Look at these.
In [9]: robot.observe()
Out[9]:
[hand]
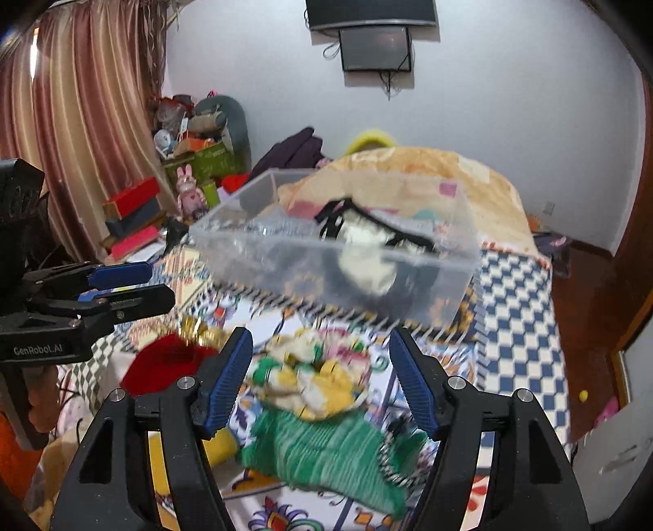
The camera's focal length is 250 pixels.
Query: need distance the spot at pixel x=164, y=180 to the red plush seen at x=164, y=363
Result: 182.8 centimeters
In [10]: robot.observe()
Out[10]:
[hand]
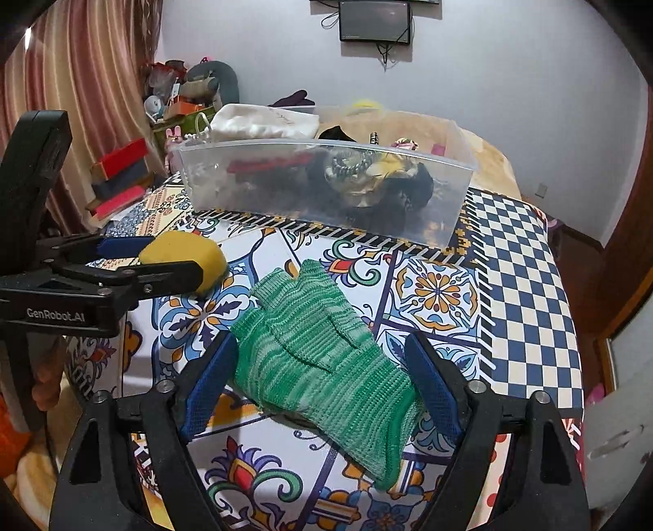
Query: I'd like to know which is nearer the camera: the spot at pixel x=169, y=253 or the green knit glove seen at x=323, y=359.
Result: the green knit glove seen at x=323, y=359
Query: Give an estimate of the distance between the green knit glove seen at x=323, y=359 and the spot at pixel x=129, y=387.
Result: 12.7 centimeters
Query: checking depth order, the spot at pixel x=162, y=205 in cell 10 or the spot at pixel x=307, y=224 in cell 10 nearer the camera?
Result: the spot at pixel x=307, y=224 in cell 10
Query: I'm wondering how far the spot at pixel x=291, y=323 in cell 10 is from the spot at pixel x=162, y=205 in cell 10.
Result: 27.0 centimeters
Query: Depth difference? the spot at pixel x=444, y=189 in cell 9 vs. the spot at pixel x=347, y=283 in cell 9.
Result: 6.1 centimeters
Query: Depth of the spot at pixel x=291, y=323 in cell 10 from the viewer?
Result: 11.8 centimeters
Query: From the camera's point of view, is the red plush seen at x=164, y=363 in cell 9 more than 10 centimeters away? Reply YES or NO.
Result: YES
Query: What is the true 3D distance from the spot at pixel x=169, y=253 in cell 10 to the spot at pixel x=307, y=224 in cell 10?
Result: 11.4 centimeters
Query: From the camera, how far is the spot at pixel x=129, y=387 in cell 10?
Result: 11.4 centimeters
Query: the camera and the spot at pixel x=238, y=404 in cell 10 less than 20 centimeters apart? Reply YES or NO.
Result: YES
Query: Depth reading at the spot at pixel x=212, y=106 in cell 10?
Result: 133.5 centimeters
